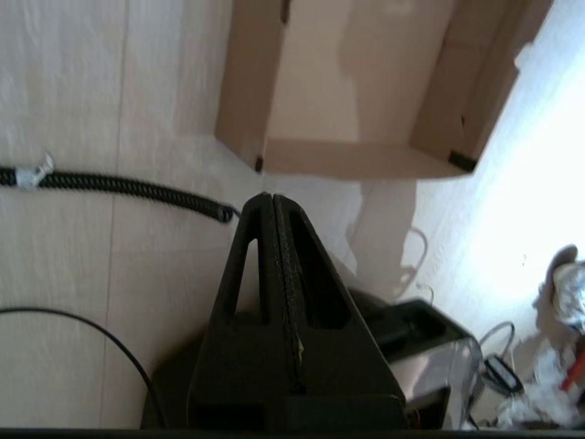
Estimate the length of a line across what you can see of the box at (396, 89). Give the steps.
Physical span ≈ 35.2 cm
Endpoints: (222, 89), (510, 89)
Apparent span = 510 - 222 = 288 px
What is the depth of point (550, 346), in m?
1.306
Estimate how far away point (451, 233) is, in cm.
79.1
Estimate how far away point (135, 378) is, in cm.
65.8
